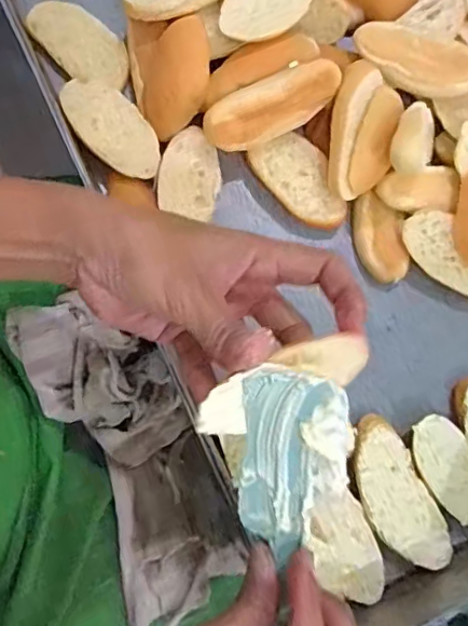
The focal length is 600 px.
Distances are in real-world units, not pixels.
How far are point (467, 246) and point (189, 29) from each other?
0.243 meters

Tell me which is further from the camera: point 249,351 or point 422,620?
point 422,620

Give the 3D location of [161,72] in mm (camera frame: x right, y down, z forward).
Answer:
(-51, -169, 407)

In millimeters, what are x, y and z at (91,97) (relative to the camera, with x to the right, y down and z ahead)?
(-102, -153, 410)

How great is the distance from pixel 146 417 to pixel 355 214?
202mm

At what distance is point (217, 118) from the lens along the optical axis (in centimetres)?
39.2

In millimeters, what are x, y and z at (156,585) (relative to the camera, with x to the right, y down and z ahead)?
(-50, 173, 398)

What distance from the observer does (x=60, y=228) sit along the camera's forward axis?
0.271m

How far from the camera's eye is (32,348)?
386 millimetres

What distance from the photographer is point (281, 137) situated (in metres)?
0.418

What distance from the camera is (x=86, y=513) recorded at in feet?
1.334

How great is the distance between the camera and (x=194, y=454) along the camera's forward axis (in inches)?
17.33

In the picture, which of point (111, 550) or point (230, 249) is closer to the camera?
point (230, 249)

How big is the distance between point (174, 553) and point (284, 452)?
0.188 metres

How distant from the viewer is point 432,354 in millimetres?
433

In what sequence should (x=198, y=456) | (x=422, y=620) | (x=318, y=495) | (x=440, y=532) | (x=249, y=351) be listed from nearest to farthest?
(x=249, y=351) < (x=318, y=495) < (x=422, y=620) < (x=440, y=532) < (x=198, y=456)

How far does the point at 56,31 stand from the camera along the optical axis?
418 millimetres

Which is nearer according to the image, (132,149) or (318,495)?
(318,495)

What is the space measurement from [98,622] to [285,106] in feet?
1.172

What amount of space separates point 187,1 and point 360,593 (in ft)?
1.322

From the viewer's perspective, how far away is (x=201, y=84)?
1.325 feet

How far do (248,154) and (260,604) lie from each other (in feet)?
0.906

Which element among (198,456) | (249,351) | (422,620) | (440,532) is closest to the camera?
(249,351)
